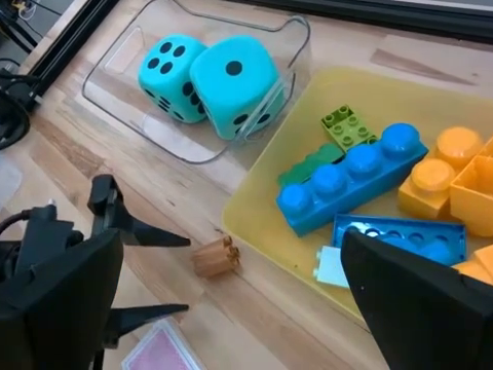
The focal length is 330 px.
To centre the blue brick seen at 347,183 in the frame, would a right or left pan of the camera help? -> right
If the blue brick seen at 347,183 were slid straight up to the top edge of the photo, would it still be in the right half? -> yes
